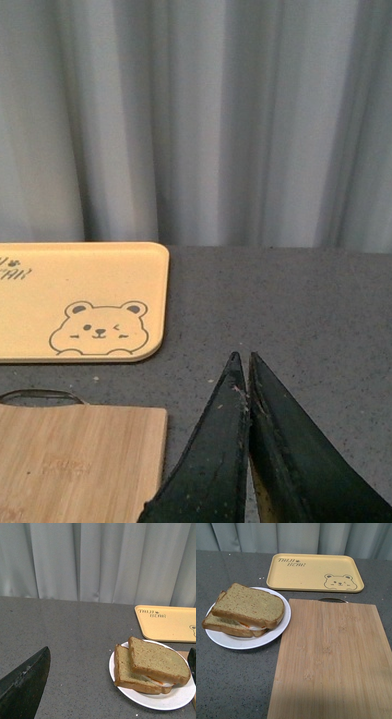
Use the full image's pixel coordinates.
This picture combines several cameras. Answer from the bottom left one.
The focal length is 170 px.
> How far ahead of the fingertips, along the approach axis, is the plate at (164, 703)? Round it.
0.12 m
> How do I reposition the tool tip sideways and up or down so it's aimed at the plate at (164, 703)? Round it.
Right 0.12 m; down 0.24 m
